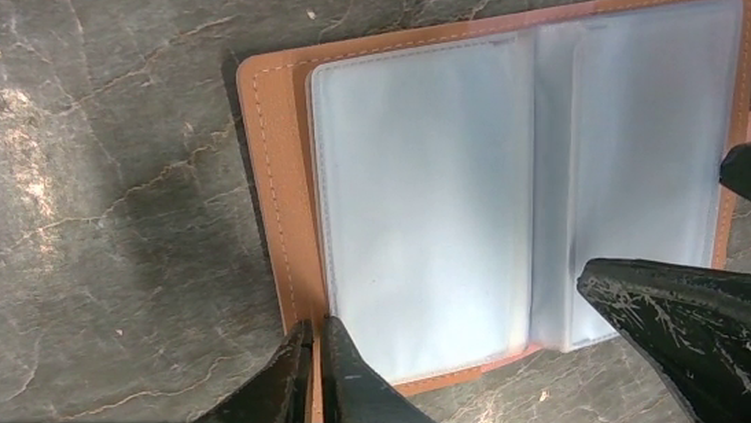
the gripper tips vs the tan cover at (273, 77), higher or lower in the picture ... lower
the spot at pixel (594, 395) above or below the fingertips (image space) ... below
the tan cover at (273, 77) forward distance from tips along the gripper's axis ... 35 millimeters
